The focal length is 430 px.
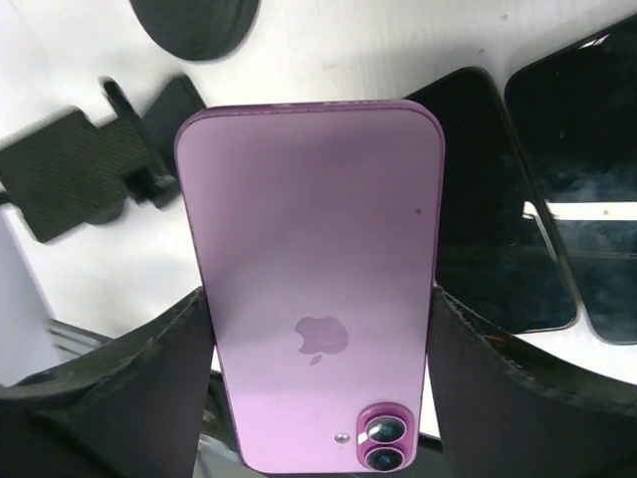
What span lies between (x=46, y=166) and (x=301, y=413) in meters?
0.23

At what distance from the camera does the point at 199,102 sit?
31.5cm

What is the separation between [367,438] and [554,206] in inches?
5.43

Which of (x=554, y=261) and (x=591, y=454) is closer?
(x=591, y=454)

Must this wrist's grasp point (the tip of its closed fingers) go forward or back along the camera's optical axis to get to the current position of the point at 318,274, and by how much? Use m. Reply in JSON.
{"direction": "back", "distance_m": 0.024}

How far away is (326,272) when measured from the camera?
12.5 centimetres

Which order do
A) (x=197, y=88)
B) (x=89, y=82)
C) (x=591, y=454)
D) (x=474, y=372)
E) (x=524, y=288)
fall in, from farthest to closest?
(x=89, y=82)
(x=197, y=88)
(x=524, y=288)
(x=474, y=372)
(x=591, y=454)

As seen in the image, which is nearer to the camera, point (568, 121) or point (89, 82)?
point (568, 121)

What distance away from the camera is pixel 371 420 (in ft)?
0.49

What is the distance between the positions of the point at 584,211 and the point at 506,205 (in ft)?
0.11

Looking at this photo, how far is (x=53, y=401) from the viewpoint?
0.06m

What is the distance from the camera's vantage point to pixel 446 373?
0.403ft

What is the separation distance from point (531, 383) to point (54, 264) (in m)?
0.65

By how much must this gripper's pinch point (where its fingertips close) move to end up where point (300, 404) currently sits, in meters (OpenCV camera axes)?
(-0.009, 0.039, 0.000)

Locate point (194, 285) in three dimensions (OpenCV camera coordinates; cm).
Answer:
(-11.9, 4.5, 41.6)

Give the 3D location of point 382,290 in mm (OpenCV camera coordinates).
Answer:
(19, 15, 127)

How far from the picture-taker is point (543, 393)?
0.241ft

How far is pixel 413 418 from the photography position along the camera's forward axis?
150 mm

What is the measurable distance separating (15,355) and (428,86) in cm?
74.0

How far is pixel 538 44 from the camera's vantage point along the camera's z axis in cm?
18.7

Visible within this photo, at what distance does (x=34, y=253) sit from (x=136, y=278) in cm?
25.2

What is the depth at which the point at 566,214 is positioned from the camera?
0.656 ft

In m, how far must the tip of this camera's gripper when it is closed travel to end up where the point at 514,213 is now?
0.12

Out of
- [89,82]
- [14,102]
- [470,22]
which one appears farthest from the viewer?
[14,102]

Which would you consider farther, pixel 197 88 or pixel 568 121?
pixel 197 88

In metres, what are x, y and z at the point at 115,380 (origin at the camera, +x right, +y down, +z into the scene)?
(-0.035, 0.025, 0.075)

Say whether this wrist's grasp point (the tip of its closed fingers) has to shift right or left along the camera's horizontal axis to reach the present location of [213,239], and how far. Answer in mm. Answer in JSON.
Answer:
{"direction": "left", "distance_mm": 32}
